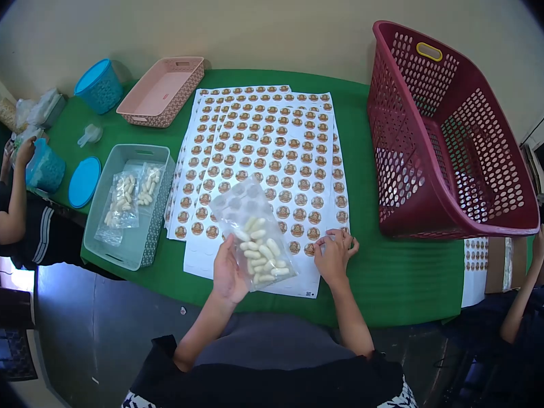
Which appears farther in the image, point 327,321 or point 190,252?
point 190,252

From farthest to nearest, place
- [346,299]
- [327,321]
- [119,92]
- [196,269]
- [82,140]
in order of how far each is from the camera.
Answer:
[119,92]
[82,140]
[196,269]
[327,321]
[346,299]

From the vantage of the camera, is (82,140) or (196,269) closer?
(196,269)

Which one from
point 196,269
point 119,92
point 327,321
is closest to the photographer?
point 327,321

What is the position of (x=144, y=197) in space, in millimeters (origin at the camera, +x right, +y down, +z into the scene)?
(-345, -16, 490)

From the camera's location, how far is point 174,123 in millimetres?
582

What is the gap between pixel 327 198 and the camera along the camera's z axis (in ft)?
1.644

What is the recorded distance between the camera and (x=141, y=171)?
1.677ft

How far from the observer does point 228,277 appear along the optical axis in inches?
11.69

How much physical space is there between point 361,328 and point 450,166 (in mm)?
591

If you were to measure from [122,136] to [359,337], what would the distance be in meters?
0.919

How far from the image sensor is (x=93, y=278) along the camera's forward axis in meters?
1.054

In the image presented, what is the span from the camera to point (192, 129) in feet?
1.867

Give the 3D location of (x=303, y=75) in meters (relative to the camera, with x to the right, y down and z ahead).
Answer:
(0.114, -0.450, 0.629)

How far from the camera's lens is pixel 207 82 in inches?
25.20

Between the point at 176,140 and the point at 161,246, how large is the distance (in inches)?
12.38

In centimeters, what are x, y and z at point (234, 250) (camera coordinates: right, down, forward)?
(-6.1, 7.5, 33.2)

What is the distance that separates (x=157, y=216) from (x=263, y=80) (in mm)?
551

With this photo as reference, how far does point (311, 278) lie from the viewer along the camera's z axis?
0.442 m

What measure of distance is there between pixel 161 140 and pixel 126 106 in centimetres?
23.5

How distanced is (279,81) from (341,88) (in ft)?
0.704

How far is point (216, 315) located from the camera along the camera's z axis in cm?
29.1
